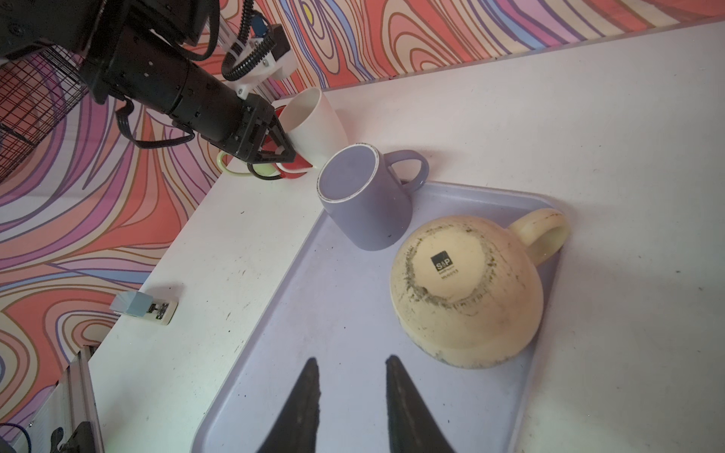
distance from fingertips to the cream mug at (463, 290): 3.6 in
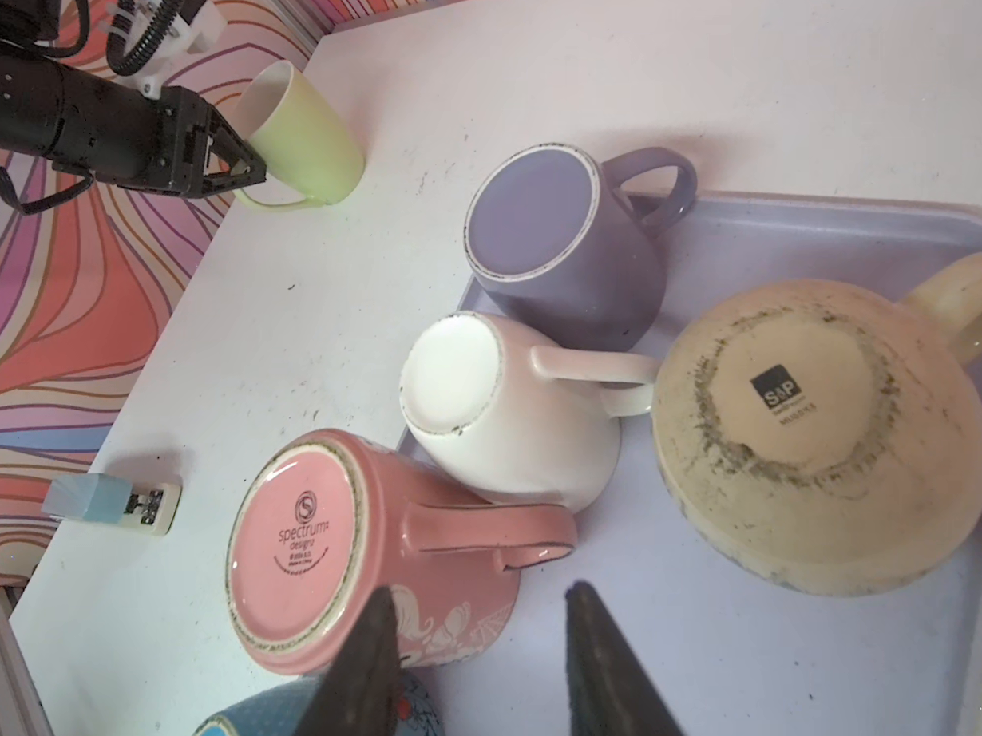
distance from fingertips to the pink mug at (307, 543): 5.5 in
